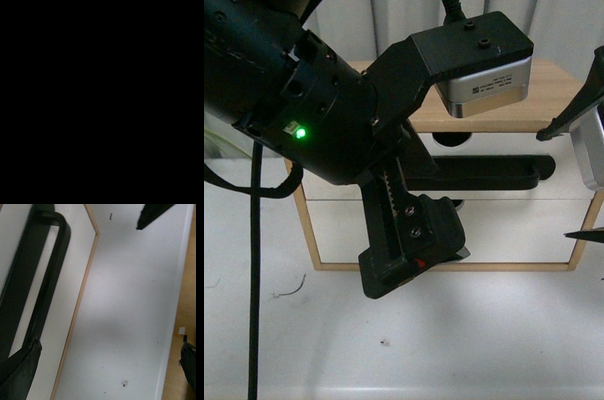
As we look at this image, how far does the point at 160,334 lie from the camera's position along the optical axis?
268 mm

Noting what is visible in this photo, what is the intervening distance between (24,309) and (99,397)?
19.2cm

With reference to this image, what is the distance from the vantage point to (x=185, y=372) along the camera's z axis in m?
0.096

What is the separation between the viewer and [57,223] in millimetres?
155

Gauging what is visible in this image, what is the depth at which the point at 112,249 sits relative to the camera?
31.7cm

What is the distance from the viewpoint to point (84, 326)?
29.8 cm

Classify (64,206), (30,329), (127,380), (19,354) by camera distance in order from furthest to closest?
(127,380) > (64,206) > (30,329) > (19,354)

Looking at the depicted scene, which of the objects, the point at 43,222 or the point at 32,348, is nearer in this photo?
the point at 32,348

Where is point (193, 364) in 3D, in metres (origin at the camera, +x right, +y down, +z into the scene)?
(0.049, 0.032, 0.090)

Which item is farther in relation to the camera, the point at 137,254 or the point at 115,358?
the point at 137,254

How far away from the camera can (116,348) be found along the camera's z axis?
0.278 meters

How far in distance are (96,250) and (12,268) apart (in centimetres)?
21.1

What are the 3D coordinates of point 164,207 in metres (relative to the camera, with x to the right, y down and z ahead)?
(0.048, -0.069, 0.128)

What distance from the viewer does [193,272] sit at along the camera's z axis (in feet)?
3.223

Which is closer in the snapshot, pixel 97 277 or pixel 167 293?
pixel 167 293

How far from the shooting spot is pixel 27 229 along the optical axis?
14.3 centimetres

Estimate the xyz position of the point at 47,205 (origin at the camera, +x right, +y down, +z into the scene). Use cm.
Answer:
(-4.7, -9.0, 16.1)

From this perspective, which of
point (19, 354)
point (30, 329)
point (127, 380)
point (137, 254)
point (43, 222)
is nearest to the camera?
point (19, 354)

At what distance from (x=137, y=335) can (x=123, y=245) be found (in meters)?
0.159

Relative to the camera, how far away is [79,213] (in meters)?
0.236

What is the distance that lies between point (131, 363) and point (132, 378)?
21 mm

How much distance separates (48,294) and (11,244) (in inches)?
1.88

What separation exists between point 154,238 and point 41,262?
0.216 metres
